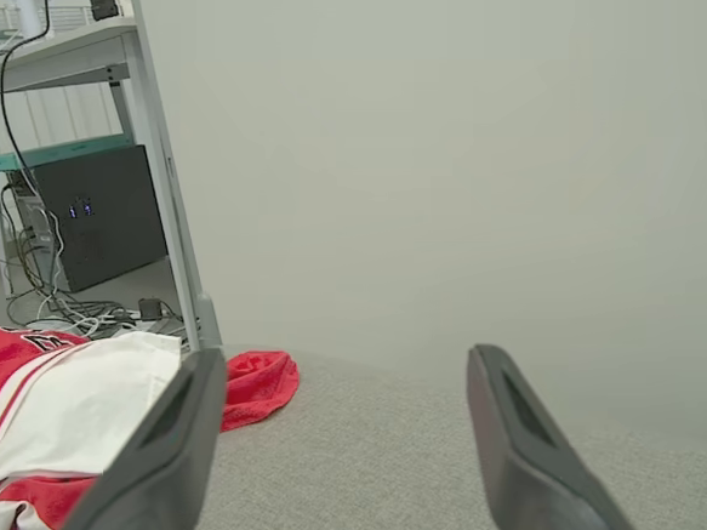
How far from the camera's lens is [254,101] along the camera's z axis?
94.9 cm

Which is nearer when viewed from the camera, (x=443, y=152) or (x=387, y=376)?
(x=387, y=376)

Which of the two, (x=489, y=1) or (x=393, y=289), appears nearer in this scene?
(x=489, y=1)

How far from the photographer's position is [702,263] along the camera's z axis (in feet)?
2.06

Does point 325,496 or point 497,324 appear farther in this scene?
point 497,324

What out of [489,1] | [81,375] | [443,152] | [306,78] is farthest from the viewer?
[306,78]

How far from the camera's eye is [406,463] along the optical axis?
14.49 inches

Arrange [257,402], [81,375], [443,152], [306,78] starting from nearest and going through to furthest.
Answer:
[81,375] < [257,402] < [443,152] < [306,78]

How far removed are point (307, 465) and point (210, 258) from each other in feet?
2.71

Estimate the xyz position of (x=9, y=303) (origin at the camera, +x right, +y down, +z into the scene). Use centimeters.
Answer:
(-136.3, 15.3, 230.0)

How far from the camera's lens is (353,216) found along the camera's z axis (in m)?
0.90

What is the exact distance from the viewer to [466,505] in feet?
1.05

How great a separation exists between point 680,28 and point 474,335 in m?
0.41

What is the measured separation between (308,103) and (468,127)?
258mm

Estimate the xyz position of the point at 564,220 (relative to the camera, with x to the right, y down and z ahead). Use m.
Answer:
(0.243, -0.051, 0.705)

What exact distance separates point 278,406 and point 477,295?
427mm

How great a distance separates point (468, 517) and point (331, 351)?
71.5cm

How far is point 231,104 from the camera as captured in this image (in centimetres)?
98.1

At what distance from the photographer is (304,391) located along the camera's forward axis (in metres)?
0.49

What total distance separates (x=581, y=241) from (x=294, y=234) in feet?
1.51

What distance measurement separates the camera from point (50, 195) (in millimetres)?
2118

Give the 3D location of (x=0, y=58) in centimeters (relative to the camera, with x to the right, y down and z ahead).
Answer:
(-90.4, -52.7, 152.7)

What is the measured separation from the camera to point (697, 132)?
0.60 meters
